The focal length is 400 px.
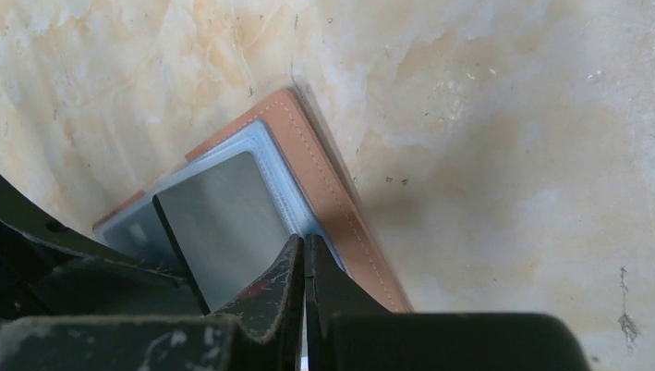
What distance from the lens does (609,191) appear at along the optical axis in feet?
0.355

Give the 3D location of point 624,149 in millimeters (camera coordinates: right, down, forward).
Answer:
(77, -9, 104)

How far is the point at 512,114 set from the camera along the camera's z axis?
11.4 centimetres

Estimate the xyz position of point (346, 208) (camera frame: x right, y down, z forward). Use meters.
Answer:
(0.007, 0.008, 0.143)

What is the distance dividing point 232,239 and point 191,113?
0.058 m

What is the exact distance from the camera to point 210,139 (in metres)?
0.169

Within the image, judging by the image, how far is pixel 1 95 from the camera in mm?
246

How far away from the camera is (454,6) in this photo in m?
0.114

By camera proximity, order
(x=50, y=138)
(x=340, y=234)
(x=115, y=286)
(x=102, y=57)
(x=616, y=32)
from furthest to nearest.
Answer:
1. (x=50, y=138)
2. (x=102, y=57)
3. (x=115, y=286)
4. (x=340, y=234)
5. (x=616, y=32)

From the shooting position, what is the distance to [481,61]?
11.4 cm

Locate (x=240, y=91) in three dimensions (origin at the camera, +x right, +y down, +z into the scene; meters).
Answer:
(-0.034, -0.037, 0.157)

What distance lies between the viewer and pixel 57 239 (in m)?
0.169

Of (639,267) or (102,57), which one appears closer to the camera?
(639,267)

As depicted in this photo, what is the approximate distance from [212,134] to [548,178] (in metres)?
0.126

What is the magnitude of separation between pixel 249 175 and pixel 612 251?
12.0 cm

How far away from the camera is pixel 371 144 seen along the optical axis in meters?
0.137

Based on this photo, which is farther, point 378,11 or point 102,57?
point 102,57

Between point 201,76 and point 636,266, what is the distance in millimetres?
162

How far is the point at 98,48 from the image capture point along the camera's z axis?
0.191 meters

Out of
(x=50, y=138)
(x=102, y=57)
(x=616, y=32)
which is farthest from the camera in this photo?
(x=50, y=138)

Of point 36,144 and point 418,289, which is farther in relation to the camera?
point 36,144

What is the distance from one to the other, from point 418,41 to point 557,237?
0.233 ft

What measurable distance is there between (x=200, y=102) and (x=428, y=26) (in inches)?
3.85
